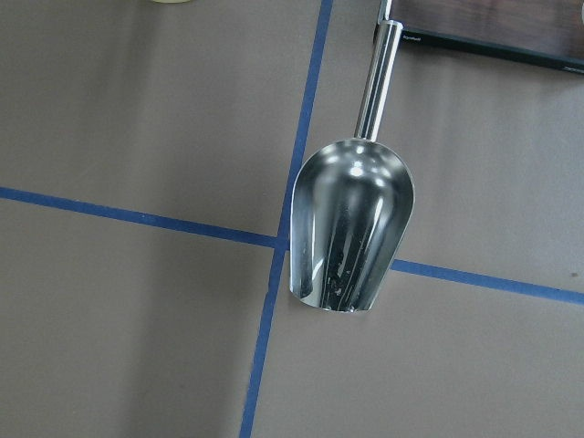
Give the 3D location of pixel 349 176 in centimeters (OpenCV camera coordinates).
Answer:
(4.6, -3.4, 34.7)

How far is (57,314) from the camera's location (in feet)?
1.23

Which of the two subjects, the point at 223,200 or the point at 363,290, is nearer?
the point at 363,290

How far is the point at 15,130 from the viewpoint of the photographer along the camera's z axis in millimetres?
385

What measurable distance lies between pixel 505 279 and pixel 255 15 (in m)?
0.33

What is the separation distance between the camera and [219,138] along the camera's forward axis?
0.38 meters

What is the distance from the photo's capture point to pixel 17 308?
14.77 inches

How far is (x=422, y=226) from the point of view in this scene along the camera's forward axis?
37.3 centimetres

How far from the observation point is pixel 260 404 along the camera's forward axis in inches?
14.44

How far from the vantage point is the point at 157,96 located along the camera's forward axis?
385 mm

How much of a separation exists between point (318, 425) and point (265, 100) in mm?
290

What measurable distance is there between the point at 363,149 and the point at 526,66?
0.18 metres

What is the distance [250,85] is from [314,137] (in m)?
0.07

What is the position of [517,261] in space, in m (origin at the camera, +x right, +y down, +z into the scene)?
(0.197, 0.038, 0.370)

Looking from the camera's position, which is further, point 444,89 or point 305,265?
point 444,89

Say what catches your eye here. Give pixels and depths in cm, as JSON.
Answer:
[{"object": "metal scoop", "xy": [351, 233], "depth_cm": 34.9}]

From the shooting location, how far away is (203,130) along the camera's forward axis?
38.2 cm

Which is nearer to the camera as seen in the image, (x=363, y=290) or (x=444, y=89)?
(x=363, y=290)
